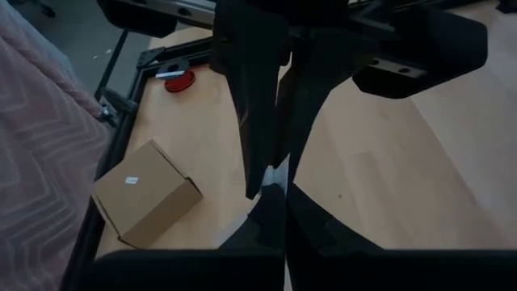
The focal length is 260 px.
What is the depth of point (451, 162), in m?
0.318
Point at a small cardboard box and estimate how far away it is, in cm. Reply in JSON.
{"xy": [146, 194], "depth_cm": 31.9}
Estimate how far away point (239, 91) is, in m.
0.128
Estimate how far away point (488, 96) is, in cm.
36.5
